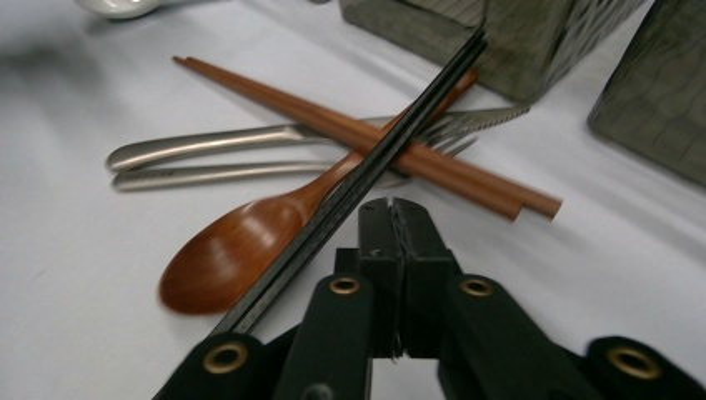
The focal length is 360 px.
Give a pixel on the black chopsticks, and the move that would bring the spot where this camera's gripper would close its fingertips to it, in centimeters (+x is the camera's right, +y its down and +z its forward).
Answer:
[367,177], offset (-0.3, -1.6, 3.9)

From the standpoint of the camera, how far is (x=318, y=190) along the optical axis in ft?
0.53

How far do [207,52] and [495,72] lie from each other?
198mm

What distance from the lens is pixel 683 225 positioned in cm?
14.1

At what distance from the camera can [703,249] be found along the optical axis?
13.6cm

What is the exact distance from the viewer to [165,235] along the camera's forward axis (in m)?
0.18

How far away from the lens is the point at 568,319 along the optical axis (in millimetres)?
129

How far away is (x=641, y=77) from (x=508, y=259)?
8.8cm

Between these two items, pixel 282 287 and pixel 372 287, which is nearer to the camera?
pixel 372 287

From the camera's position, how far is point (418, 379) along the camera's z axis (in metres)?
0.13

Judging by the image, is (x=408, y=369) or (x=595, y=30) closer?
(x=408, y=369)

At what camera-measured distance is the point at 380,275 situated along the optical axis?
7.3cm

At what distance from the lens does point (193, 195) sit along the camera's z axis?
0.19 metres

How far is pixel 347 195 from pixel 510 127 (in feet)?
0.31

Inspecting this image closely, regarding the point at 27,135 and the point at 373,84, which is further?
the point at 27,135

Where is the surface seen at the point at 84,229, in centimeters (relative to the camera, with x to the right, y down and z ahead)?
(-14.0, 1.5, 18.7)

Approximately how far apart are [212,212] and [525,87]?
0.550 ft

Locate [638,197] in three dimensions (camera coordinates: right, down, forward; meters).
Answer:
(0.120, -0.001, 0.150)
